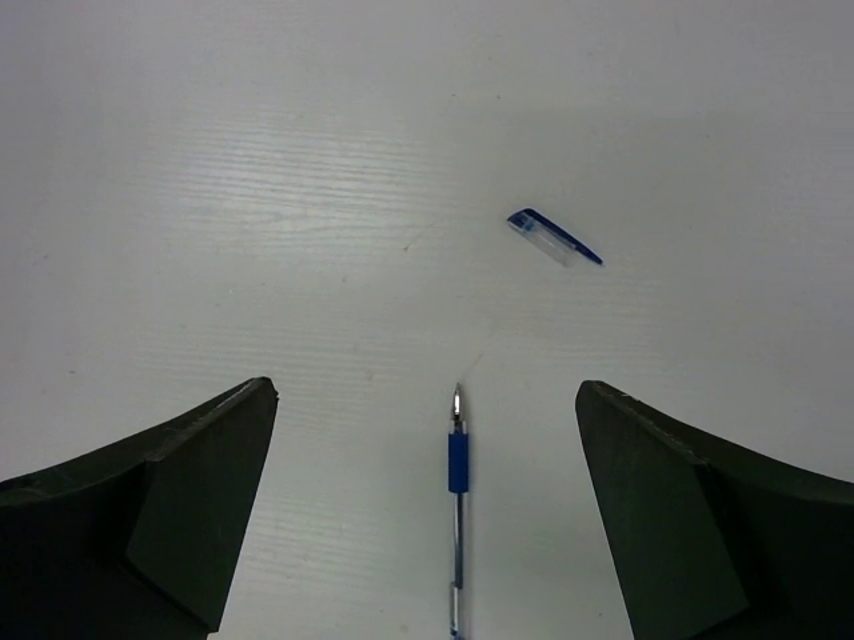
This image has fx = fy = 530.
Query: If the arm jogs its gripper a bit to the right in the camera image, does that move it toward or away from the cap @ column 554, row 238?
[A] away from
[B] toward
Result: [B]
Query: Scanning the photo from top to bottom, which of the blue pen @ column 458, row 467 or the cap @ column 554, row 238 would you reach last?
[A] the cap
[B] the blue pen
Result: [B]
